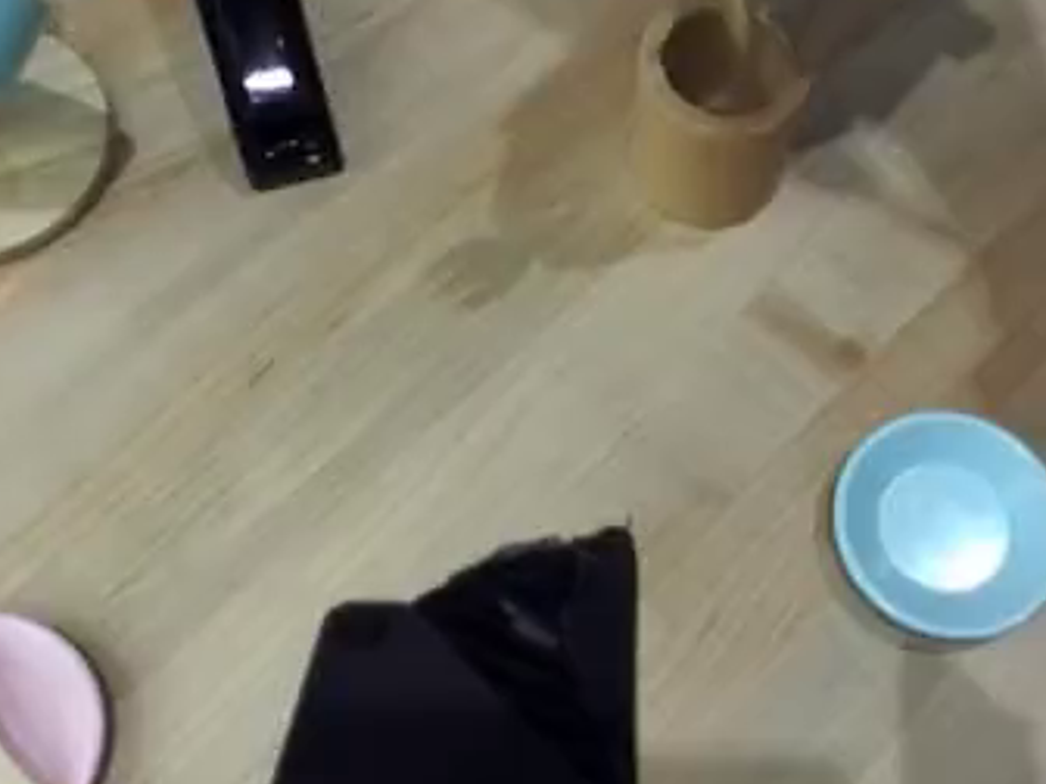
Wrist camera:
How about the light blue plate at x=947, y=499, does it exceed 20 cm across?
no
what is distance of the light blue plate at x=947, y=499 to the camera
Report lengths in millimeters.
about 389 mm
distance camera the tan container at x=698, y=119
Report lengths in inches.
about 14.5 in
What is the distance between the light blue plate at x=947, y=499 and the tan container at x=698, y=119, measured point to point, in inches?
about 6.0 in
